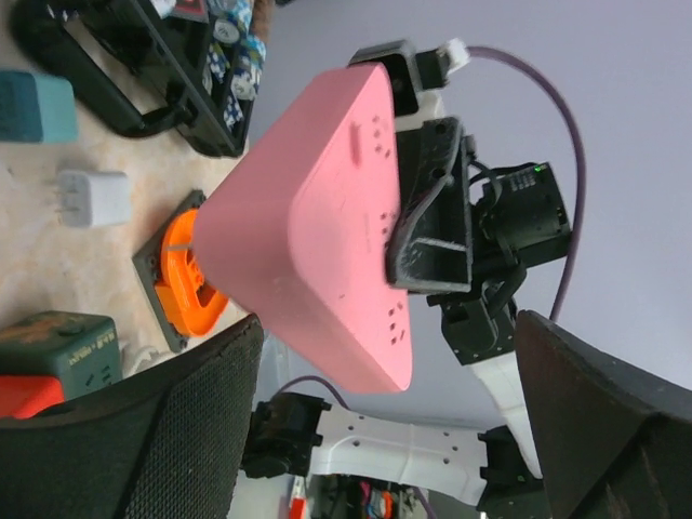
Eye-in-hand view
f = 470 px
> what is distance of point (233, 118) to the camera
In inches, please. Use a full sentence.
The z-distance from the camera to point (233, 118) is 19 inches.
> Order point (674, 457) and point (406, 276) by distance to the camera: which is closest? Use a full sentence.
Of point (674, 457) and point (406, 276), the camera is closer to point (674, 457).
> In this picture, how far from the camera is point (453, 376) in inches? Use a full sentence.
The distance from the camera to point (453, 376) is 33 inches.
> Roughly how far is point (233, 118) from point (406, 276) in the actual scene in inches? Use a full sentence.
Between point (233, 118) and point (406, 276), the distance is 14 inches.
